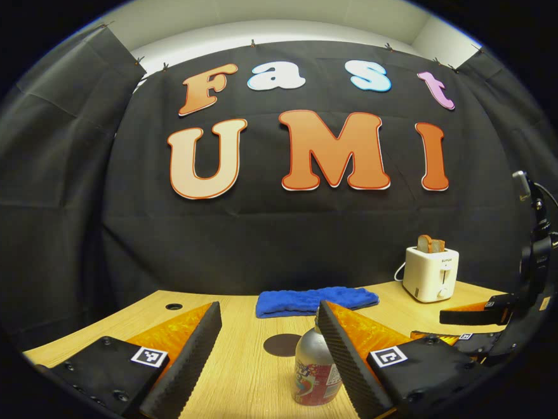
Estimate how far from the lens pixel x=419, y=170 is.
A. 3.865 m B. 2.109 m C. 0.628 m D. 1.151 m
C
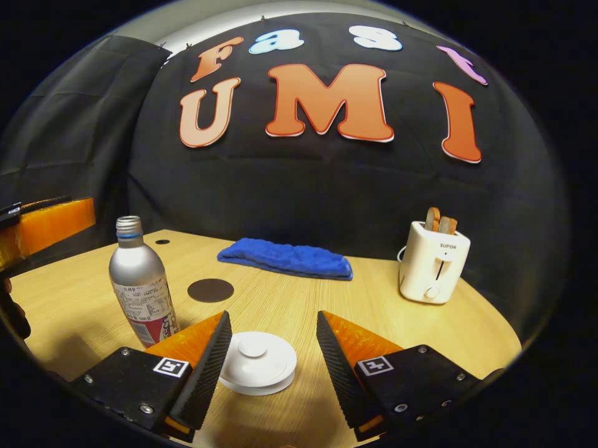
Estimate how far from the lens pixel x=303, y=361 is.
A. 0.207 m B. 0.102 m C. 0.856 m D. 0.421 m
A
